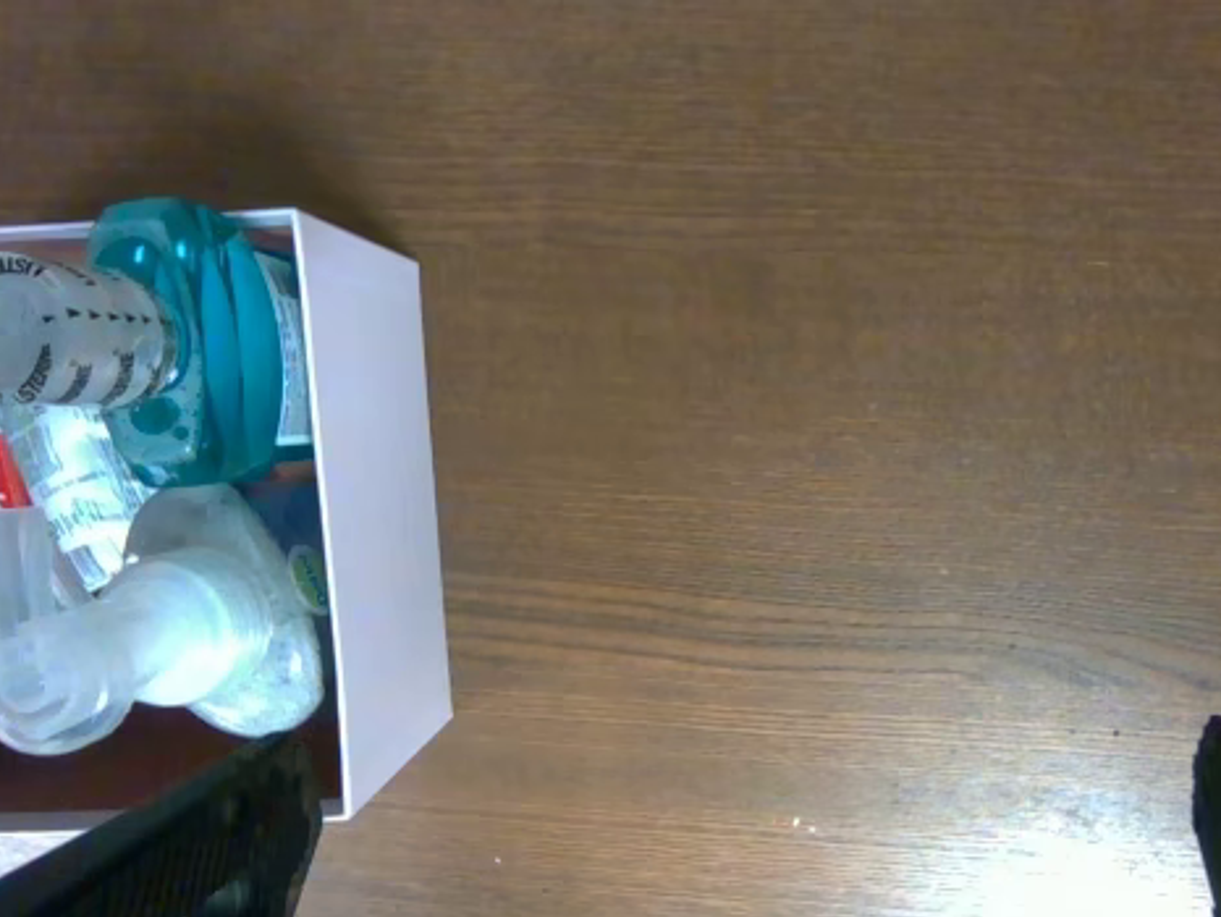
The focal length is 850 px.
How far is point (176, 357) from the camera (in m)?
0.210
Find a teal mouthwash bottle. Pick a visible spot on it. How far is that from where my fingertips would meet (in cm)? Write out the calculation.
Where the fingertips would meet: at (721, 781), depth: about 9.5 cm
Teal mouthwash bottle: at (150, 336), depth: about 20.0 cm
Forward = object depth - fingertip depth = 20.0 - 9.5 = 10.5 cm
Right of the fingertips: about -13.6 cm
Down from the fingertips: about -6.6 cm
Total distance = sqrt(forward^2 + right^2 + down^2) = sqrt(10.5^2 + (-13.6)^2 + (-6.6)^2) = 18.4 cm
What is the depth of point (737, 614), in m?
0.351
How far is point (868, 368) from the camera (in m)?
0.341
